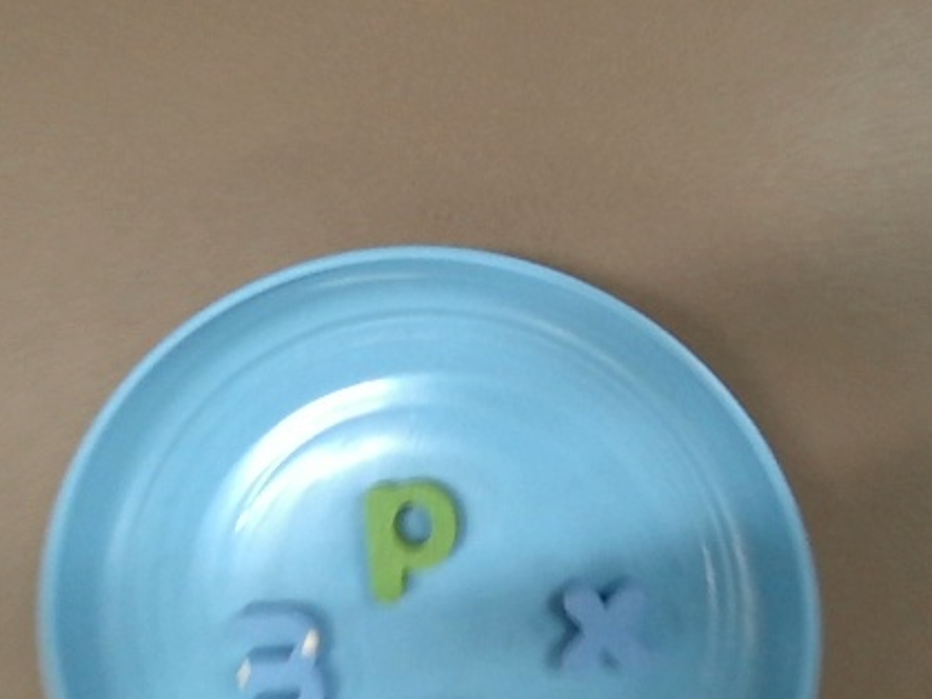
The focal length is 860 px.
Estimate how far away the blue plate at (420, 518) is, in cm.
22.0
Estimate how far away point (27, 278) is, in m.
0.242
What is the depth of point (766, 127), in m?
0.222
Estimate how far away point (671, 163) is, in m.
0.225
